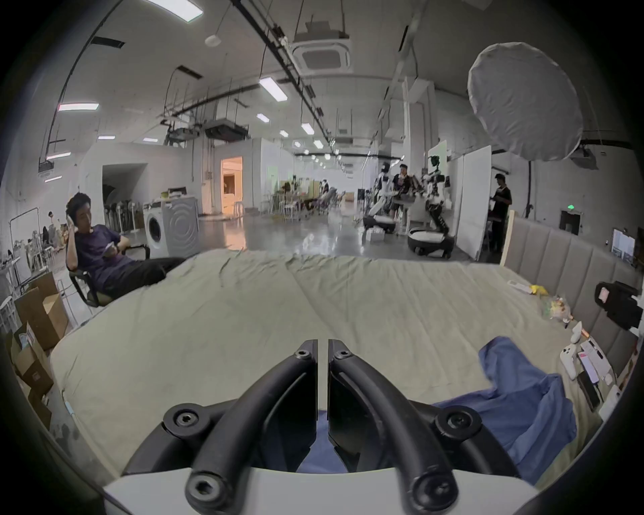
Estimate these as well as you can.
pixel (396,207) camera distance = 4.27m
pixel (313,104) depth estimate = 5.53m
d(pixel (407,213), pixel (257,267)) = 3.88m
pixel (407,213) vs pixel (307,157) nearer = pixel (407,213)
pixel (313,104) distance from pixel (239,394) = 7.89m
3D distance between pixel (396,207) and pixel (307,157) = 4.37m
